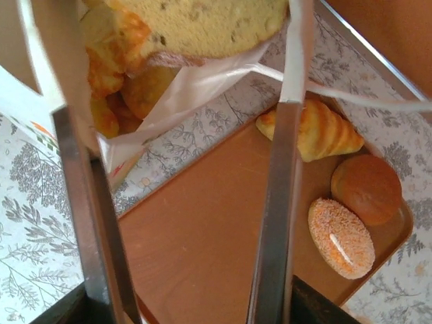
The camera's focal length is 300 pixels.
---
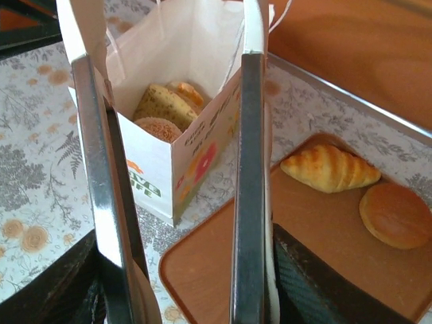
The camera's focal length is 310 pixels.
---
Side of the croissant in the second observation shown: right.
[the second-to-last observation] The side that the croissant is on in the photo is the right.
